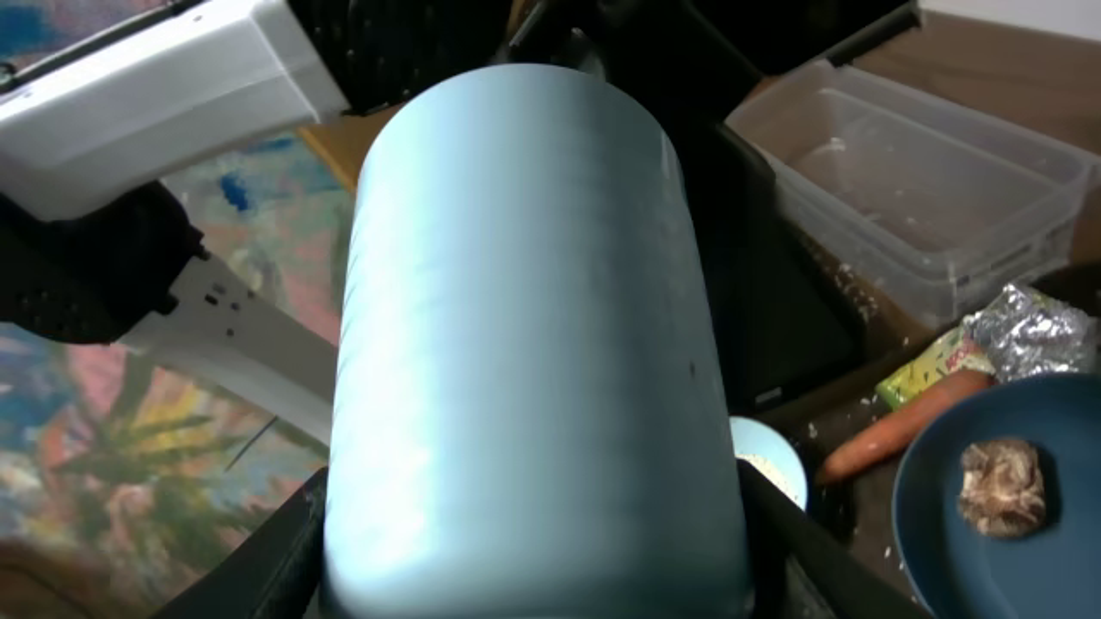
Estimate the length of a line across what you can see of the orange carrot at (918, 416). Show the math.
Actual size: about 13.7 cm
Edges: (818, 483), (983, 373)
Size in the image = sqrt((983 - 818)^2 + (483 - 373)^2) = 198 px
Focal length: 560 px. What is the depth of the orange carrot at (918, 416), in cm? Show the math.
Distance = focal length * actual size / size in the image = 560 * 13.7 / 198 = 38.7 cm
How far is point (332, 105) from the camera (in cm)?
23.2
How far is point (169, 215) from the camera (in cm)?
33.6
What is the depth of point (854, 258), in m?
0.506
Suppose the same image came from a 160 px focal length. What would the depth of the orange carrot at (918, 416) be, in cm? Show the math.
Distance = focal length * actual size / size in the image = 160 * 13.7 / 198 = 11.1 cm
